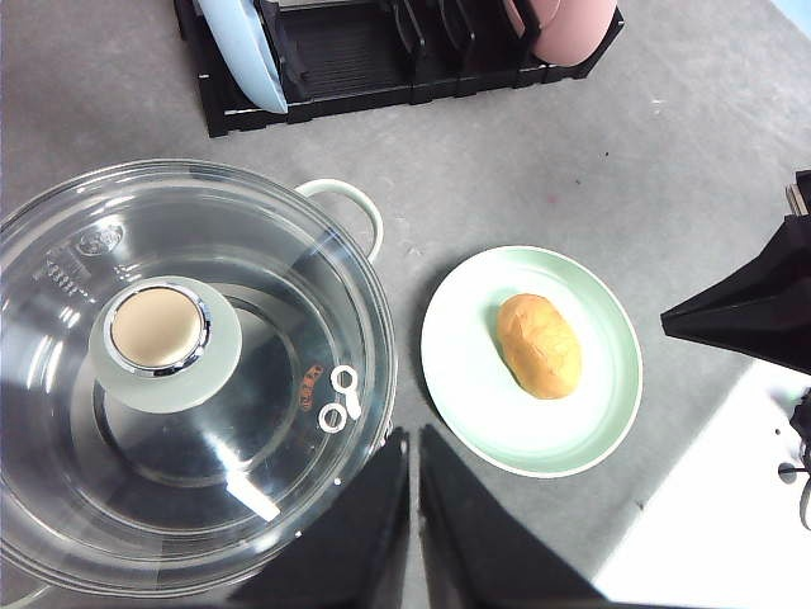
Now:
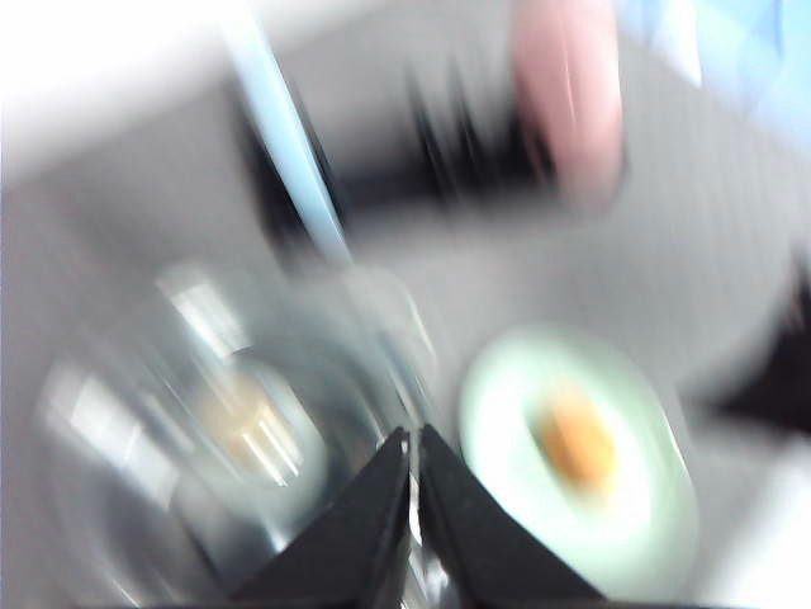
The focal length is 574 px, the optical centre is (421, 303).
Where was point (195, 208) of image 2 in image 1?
[110, 65]
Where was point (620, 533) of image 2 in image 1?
[578, 440]
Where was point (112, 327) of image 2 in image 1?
[15, 208]
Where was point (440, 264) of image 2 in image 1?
[403, 148]
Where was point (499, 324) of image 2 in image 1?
[466, 219]
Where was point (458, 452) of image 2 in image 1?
[416, 357]
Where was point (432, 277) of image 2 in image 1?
[394, 163]
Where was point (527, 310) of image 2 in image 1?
[498, 205]
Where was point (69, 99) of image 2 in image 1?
out of view
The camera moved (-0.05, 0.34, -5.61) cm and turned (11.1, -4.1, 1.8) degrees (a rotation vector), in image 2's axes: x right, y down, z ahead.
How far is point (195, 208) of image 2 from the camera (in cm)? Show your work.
Match in image 1: (110, 65)
Lens distortion: small
Without the rotation = (110, 65) rotated by (-11.1, 4.1, -1.8) degrees = (172, 201)
Disparity in x = 172 - 195 = -23 px
Pixels from centre = 172 - 421 = -249 px
Depth = (focal length * move right - pixels from centre * move ahead) / disparity = (574 * (-0.05) - (-249) * (-5.61)) / (-23) = (-28.7 - 1396.89) / (-23) = -1425.59 / (-23) = 62.0 cm
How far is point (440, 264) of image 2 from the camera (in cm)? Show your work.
Match in image 1: (403, 148)
Lens distortion: small
Without the rotation = (403, 148) rotated by (-11.1, 4.1, -1.8) degrees = (441, 263)
Disparity in x = 441 - 440 = 1 px, too small to triangulate
Estimated depth ≈ 63.6 cm
